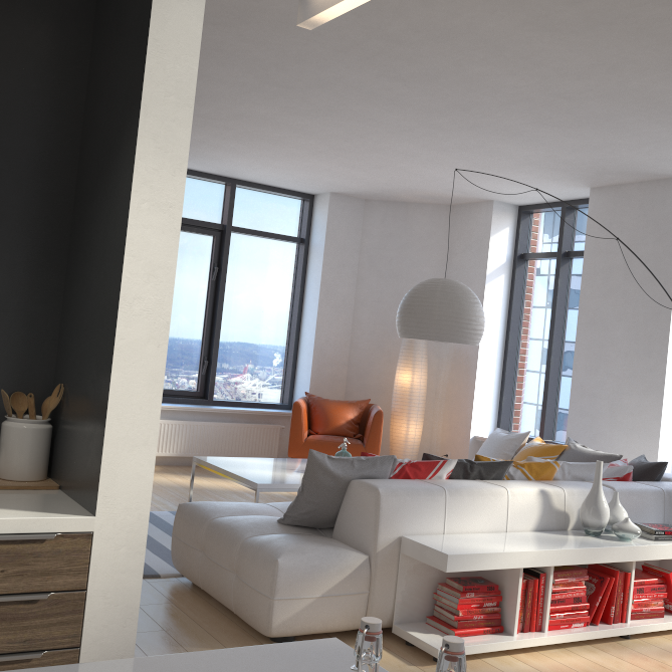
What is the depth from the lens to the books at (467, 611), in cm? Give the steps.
Edge pixels: (435, 606), (500, 613)
True span parallel to the image plane ≈ 31.4 cm
Apparent span = √((500 - 435)² + (613 - 606)²) = 65 px
Focal length ≈ 890 px
Depth = focal length × true span / apparent span = 890 × 31.4 / 65 = 429.9 cm
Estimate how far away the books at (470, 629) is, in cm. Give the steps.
Edge pixels: (426, 623), (502, 632)
True span parallel to the image plane ≈ 36.9 cm
Apparent span = √((502 - 426)² + (632 - 623)²) = 77 px
Depth = focal length × true span / apparent span = 890 × 36.9 / 77 = 426.5 cm
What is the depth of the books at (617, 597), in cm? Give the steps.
Edge pixels: (625, 571), (611, 624)
True span parallel to the image plane ≈ 29.1 cm
Apparent span = √((625 - 611)² + (624 - 571)²) = 55 px
Depth = focal length × true span / apparent span = 890 × 29.1 / 55 = 470.9 cm
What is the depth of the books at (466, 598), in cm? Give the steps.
Edge pixels: (436, 593), (500, 601)
True span parallel to the image plane ≈ 31.5 cm
Apparent span = √((500 - 436)² + (601 - 593)²) = 64 px
Depth = focal length × true span / apparent span = 890 × 31.5 / 64 = 438.0 cm
